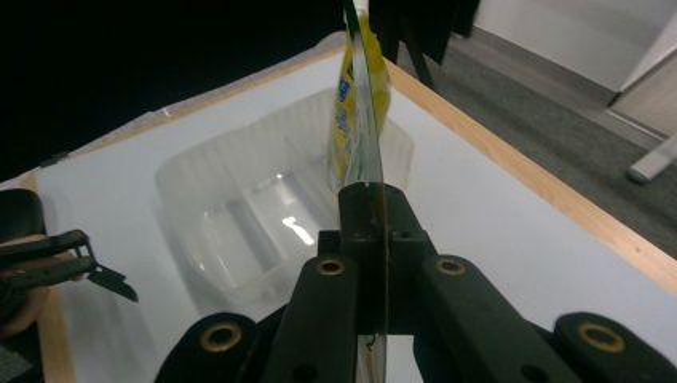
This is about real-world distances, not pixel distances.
Input: How long would a straight line from the spot at (x=245, y=190) to the spot at (x=288, y=48) be? No need to be exact. Say it as you would aloud.
Output: one hundred twenty-five centimetres
Input: Depth-wise, how much farther is the spot at (x=288, y=48) than the spot at (x=444, y=115)? No need to be exact. Say it as you would aloud.
Output: ninety-seven centimetres
Input: I need to know which is nearer the camera, the spot at (x=494, y=153) or the spot at (x=586, y=248).
Output: the spot at (x=586, y=248)
Input: what depth is the spot at (x=316, y=173) at
No need to be exact. Say it as you would aloud.
Output: forty-four centimetres
Input: What's the camera depth reading for the spot at (x=95, y=123)? No need to be exact. Say it as you would aloud.
Output: one hundred twenty-two centimetres
